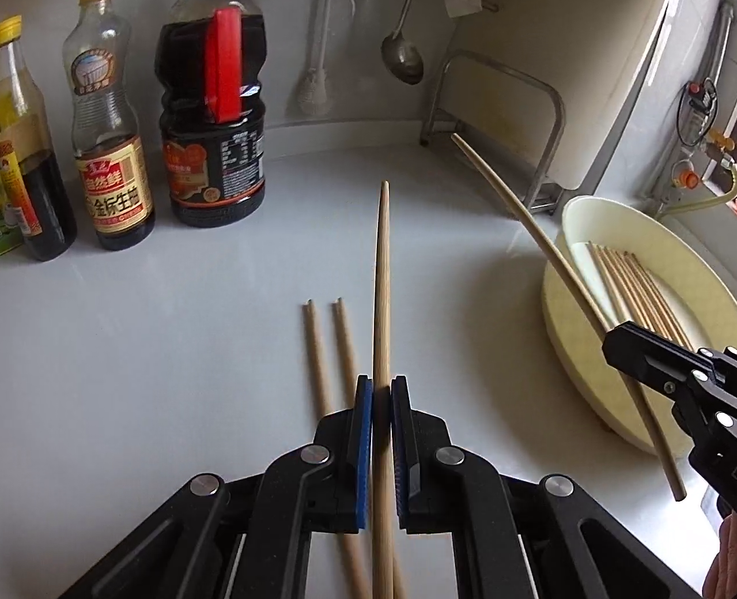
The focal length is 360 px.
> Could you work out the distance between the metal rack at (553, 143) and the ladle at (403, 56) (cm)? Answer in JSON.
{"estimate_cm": 20.1}
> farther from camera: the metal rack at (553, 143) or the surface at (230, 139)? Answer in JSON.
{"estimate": "metal rack at (553, 143)"}
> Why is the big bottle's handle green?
The big bottle's handle is actually red, not green.
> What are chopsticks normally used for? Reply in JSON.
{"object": "chopsticks", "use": "picking up and eating food"}
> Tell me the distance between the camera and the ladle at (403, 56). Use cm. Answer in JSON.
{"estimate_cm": 34.4}
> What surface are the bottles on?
The bottles are standing on a smooth, pale grey countertop.
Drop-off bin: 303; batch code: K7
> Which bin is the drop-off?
Bin 303
